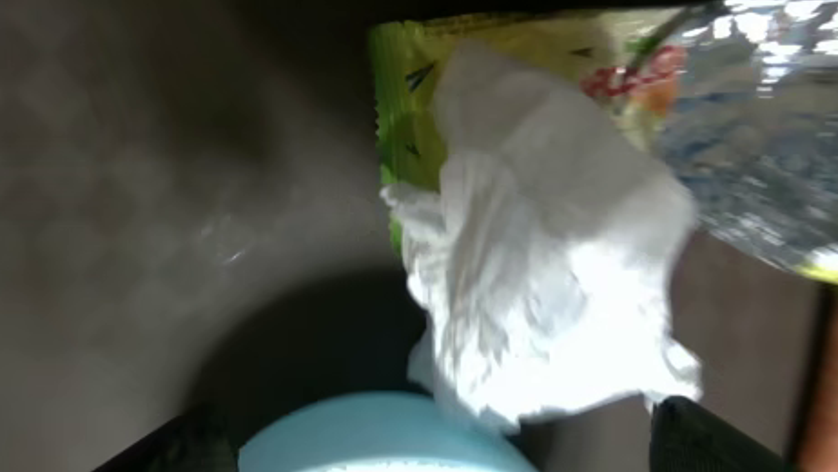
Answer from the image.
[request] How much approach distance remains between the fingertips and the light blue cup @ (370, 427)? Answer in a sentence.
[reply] Along the tool axis, the light blue cup @ (370, 427) sits beyond the tool tip by 2.8 cm.
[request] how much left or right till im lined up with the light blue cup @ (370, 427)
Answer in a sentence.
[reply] The lateral move that lines the hand up with the light blue cup @ (370, 427) is 1.4 cm left.
